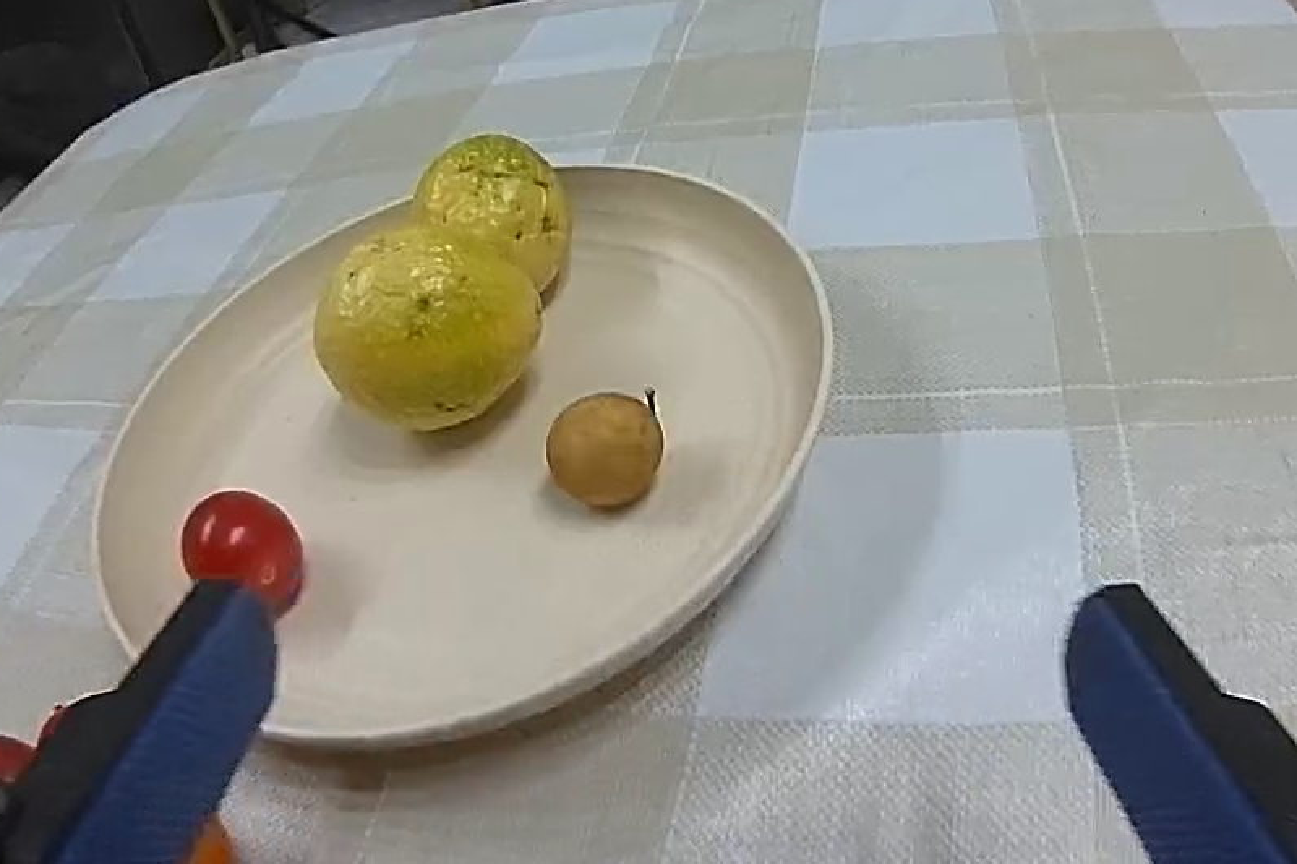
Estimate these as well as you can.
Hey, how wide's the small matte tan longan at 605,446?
Approx. 0.027 metres

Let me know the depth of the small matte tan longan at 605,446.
Approx. 0.219 metres

